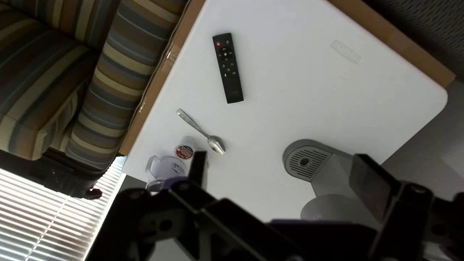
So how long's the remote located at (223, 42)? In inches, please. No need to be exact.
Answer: 6 inches.
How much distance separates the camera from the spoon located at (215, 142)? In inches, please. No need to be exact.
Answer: 26 inches.
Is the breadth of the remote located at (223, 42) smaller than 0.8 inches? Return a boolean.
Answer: False
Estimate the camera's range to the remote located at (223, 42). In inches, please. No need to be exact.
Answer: 21 inches.
